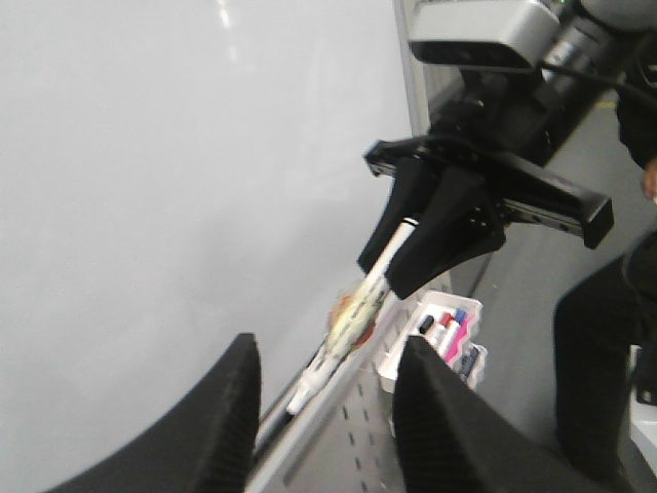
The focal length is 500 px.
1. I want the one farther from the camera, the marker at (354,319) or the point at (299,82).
The point at (299,82)
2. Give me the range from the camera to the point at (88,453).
13 inches
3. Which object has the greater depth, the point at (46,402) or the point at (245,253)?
The point at (245,253)
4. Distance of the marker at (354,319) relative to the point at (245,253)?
7 inches
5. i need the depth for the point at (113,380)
13 inches
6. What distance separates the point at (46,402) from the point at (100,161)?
6 inches
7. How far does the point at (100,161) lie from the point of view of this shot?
12 inches
